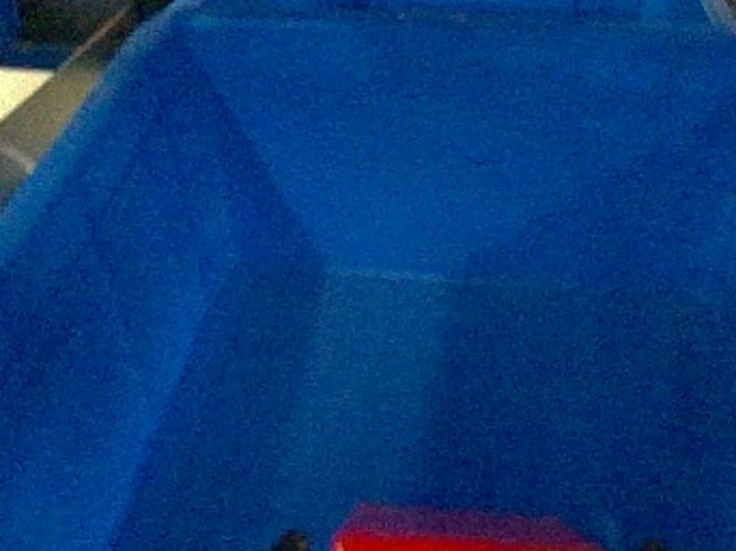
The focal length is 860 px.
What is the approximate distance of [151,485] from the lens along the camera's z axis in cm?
41.0

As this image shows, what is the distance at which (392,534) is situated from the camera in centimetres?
9.3

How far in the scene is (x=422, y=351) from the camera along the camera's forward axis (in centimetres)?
48.5

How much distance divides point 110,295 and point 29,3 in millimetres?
701

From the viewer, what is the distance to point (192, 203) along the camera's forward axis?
0.464 metres

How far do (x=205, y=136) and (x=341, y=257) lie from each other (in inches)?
4.45

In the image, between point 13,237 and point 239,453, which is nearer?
point 13,237

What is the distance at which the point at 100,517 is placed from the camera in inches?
14.38

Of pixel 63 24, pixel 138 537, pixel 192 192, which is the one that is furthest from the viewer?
pixel 63 24

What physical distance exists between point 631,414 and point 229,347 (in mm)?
221

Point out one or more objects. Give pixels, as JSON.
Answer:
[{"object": "dark blue crate", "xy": [392, 237]}]

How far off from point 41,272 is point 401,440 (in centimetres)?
20.1

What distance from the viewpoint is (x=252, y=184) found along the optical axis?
0.510 m

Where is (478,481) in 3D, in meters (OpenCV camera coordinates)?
(0.054, 0.102, 0.419)

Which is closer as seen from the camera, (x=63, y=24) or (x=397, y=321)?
(x=397, y=321)

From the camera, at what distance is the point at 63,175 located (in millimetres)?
341

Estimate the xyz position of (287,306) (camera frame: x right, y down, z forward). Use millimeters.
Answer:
(-48, 19, 511)

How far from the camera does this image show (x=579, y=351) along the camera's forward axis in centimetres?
48.1
